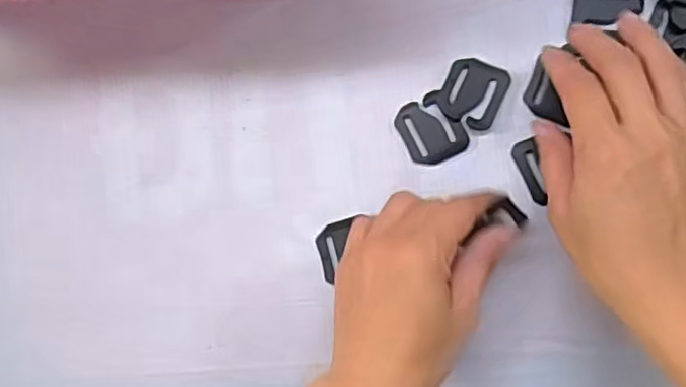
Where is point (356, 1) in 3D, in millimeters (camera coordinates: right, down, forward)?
(8, -113, 372)

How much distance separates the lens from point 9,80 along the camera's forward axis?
15.84 inches

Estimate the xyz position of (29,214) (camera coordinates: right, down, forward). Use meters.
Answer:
(-0.198, 0.013, 0.399)

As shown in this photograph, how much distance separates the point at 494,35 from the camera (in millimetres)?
372

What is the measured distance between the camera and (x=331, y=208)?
376 millimetres

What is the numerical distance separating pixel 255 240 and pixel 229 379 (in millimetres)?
84

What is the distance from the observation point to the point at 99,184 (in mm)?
395

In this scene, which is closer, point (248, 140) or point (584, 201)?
point (584, 201)

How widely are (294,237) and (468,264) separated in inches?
4.32

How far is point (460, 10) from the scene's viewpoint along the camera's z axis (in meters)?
0.372

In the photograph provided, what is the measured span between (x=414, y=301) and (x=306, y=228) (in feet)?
0.346

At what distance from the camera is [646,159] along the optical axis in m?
0.277

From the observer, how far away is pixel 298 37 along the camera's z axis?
1.237 feet

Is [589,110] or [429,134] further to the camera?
[429,134]

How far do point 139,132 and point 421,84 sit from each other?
0.576 ft

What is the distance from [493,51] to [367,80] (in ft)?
0.248

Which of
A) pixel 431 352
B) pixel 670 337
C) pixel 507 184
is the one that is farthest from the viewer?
pixel 507 184

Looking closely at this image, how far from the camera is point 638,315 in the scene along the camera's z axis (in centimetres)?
27.3

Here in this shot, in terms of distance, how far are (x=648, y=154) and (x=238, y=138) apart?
0.224m

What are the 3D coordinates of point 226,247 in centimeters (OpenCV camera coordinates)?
(-7.0, 3.2, 38.1)

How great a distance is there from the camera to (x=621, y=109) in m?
0.295

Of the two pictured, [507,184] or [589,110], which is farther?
[507,184]

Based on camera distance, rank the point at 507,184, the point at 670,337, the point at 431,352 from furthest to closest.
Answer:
the point at 507,184
the point at 431,352
the point at 670,337
